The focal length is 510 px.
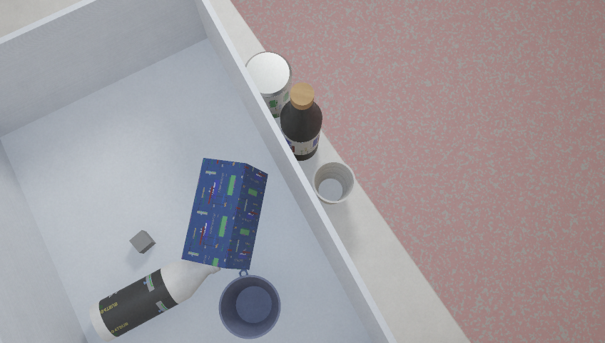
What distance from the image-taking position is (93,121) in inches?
33.70

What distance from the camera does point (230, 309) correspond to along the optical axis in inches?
30.07

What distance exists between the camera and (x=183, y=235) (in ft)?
2.68

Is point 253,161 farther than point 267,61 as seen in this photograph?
Yes

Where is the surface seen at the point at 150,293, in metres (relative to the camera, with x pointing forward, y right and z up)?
(0.740, -0.220, -0.176)

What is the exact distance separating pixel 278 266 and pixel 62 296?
13.04 inches

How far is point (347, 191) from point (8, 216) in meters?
0.50

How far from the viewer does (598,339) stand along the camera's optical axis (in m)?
1.46

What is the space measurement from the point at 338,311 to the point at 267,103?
0.34 m

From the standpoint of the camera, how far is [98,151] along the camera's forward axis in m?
0.84

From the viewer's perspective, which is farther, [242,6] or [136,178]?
[242,6]

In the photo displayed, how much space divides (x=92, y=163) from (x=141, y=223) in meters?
0.13

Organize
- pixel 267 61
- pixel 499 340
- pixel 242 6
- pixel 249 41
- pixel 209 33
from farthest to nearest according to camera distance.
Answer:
pixel 242 6, pixel 499 340, pixel 249 41, pixel 209 33, pixel 267 61

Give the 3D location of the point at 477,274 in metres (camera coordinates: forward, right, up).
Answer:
(1.499, 0.514, -0.301)

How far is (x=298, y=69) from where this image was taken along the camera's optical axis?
5.336 ft

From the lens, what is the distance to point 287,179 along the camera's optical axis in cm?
79.0

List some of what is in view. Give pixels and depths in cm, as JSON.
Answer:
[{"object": "bottle", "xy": [302, 121], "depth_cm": 68.4}, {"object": "box", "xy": [225, 214], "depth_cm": 68.7}, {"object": "block", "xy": [142, 241], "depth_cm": 79.0}, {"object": "can", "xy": [272, 79], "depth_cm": 76.3}]

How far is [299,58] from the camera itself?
64.36 inches
